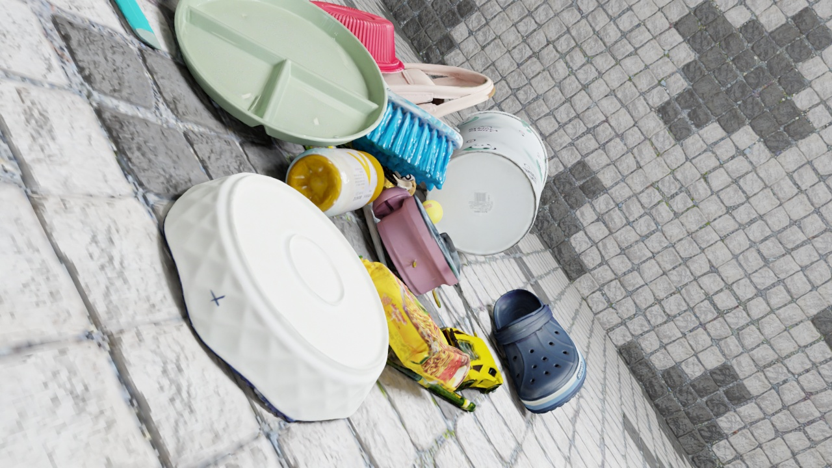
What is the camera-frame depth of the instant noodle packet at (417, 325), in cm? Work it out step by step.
Edges: (361, 259), (465, 377)
Actual size across the view ≈ 14.8 cm
Size in the image = √((465 − 361)² + (377 − 259)²) = 157 px
Focal length ≈ 600 px
Distance from the camera = focal length × actual size / size in the image = 600 × 14.8 / 157 = 56.6 cm
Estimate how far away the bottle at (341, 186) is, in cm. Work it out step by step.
Edges: (285, 182), (384, 182)
Actual size across the view ≈ 10.7 cm
Size in the image = 384 − 285 = 99 px
Distance from the camera = focal length × actual size / size in the image = 600 × 10.7 / 99 = 64.8 cm
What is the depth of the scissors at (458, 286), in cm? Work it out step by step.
Edges: (445, 232), (476, 336)
Actual size across the view ≈ 14.6 cm
Size in the image = √((476 − 445)² + (336 − 232)²) = 109 px
Distance from the camera = focal length × actual size / size in the image = 600 × 14.6 / 109 = 80.4 cm
